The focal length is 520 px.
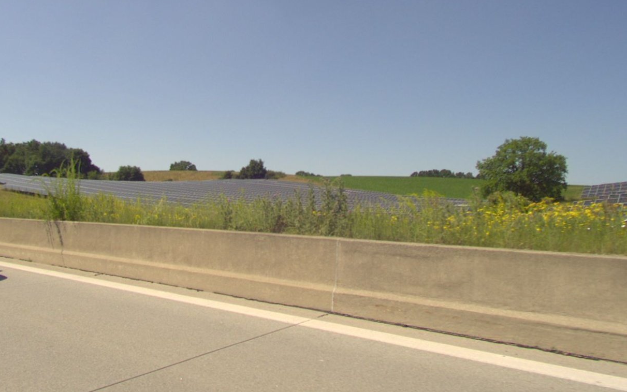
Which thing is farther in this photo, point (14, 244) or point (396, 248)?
point (14, 244)

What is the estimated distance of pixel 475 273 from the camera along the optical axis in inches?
223

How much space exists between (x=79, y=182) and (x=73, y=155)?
0.70m

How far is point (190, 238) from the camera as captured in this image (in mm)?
8165

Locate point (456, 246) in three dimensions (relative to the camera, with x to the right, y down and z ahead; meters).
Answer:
(1.60, 0.56, 6.13)

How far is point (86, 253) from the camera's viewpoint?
9780 millimetres

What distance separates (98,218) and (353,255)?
6.01m

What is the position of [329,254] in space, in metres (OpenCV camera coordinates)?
(0.18, 0.73, 6.70)

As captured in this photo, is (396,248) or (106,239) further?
(106,239)

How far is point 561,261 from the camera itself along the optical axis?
17.2ft

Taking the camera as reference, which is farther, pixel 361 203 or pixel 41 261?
pixel 41 261

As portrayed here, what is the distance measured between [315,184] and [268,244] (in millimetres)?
2691

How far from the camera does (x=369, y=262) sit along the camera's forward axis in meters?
6.34

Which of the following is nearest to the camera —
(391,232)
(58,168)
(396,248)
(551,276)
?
(551,276)

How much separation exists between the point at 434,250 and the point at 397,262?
44 centimetres

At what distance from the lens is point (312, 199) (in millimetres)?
9593

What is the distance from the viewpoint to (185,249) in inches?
322

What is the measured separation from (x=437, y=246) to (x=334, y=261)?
1.29 meters

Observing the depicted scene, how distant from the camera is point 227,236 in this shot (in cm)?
770

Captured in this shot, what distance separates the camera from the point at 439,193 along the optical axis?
8.88 metres

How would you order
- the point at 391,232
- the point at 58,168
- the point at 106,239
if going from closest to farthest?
the point at 391,232 → the point at 106,239 → the point at 58,168

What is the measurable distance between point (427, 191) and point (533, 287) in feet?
12.2

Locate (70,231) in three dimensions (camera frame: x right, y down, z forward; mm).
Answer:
(-5054, 732, 10217)
